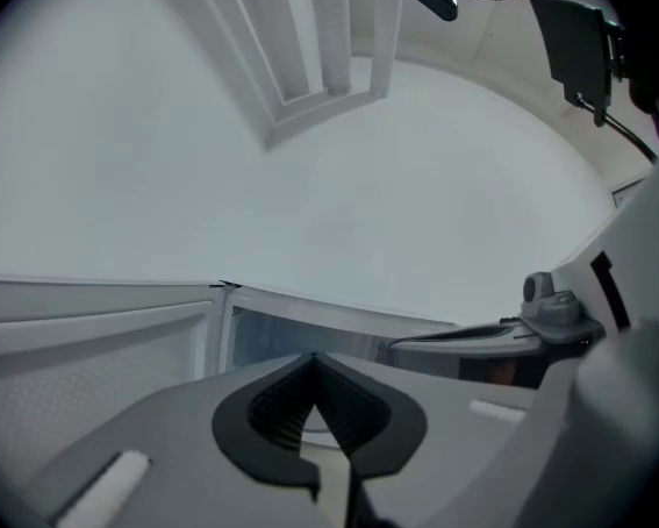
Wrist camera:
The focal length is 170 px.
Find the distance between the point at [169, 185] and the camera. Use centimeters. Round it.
30 centimeters from the camera.
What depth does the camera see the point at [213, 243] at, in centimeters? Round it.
It's about 49 centimeters away.
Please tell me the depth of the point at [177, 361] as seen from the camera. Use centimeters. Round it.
Roughly 14 centimeters from the viewpoint.
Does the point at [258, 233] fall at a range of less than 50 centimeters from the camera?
no
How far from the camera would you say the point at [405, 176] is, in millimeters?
Close to 637 millimeters.
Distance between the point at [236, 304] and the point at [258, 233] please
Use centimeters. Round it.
Around 47 centimeters, point to point.
